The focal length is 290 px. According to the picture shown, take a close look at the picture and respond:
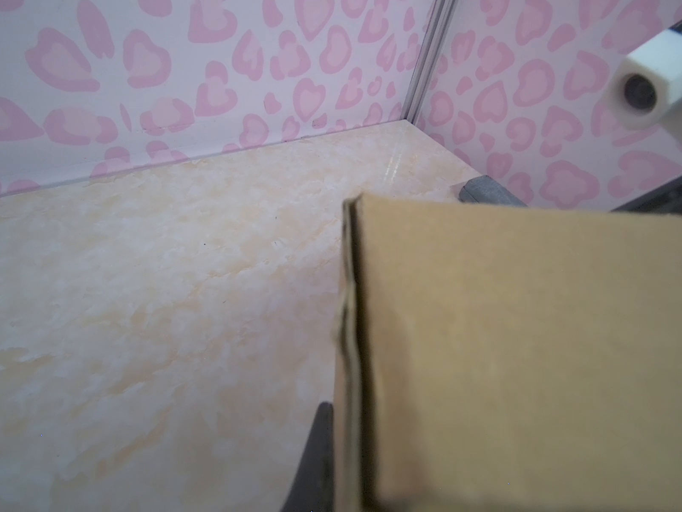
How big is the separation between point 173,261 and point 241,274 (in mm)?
81

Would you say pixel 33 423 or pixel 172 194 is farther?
pixel 172 194

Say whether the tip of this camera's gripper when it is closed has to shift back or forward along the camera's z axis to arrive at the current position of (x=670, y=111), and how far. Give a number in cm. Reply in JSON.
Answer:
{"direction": "forward", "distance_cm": 5.3}

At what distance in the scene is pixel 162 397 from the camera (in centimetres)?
24.8

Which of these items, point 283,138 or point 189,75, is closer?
point 189,75

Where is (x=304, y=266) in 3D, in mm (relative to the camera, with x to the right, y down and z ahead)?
(-48, 12, 367)

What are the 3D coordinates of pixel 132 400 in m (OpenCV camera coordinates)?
(-0.178, 0.115, 0.242)

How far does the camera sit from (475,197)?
49.7cm

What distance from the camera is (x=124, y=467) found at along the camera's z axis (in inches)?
8.44

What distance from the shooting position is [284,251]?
0.376 meters

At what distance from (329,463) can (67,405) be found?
11.20 inches

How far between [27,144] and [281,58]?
14.50 inches

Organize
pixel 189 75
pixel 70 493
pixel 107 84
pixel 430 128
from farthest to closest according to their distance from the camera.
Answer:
pixel 430 128 → pixel 189 75 → pixel 107 84 → pixel 70 493

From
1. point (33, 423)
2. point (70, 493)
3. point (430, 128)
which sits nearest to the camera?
point (70, 493)

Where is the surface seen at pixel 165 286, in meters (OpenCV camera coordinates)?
(-0.194, 0.032, 0.314)

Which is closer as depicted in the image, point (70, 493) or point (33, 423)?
point (70, 493)

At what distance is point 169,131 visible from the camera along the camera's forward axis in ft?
1.464

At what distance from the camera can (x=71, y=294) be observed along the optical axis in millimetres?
290

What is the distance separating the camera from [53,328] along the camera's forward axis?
266 millimetres

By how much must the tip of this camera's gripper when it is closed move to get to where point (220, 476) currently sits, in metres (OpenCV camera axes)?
(-0.091, 0.109, 0.127)

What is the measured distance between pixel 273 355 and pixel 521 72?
2.082 ft

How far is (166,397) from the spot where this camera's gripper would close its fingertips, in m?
0.225

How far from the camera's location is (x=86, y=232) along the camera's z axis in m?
0.340

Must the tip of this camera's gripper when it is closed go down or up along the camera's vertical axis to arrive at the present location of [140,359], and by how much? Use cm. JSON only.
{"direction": "down", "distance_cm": 3.9}

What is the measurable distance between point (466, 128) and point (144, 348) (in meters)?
0.701

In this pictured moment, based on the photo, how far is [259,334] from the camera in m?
0.299

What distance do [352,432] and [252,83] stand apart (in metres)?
0.532
